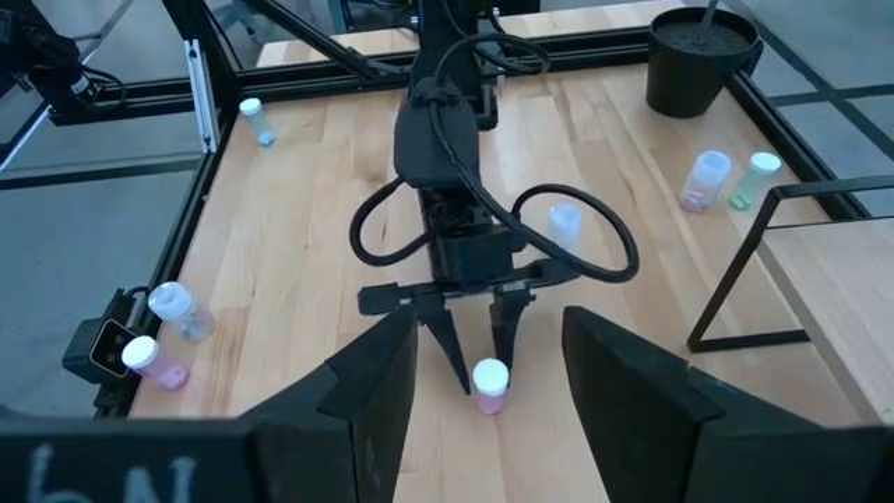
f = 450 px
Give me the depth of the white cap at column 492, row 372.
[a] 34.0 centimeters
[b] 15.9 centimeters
[a] 34.0 centimeters
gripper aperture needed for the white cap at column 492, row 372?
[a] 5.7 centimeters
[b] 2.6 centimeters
[b] 2.6 centimeters
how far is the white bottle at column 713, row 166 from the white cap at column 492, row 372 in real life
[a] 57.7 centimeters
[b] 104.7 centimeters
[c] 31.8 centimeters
[c] 31.8 centimeters
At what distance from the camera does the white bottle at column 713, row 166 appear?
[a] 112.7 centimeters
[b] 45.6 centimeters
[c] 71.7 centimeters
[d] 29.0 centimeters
[b] 45.6 centimeters
